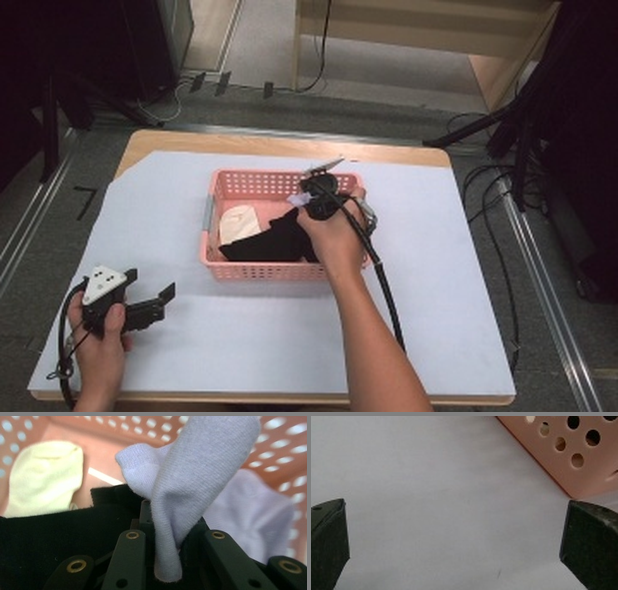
Query: Estimate the camera's range to the basket near (594, 435).
A. 15.8cm
B. 31.0cm
C. 8.1cm
Result: A
Query: Which sits in front relative to the camera, point (329, 482) or point (399, 456)?
A. point (399, 456)
B. point (329, 482)
Result: B
Query: What's the range from the camera to point (378, 435)?
A. 11.3cm
B. 19.7cm
Result: B
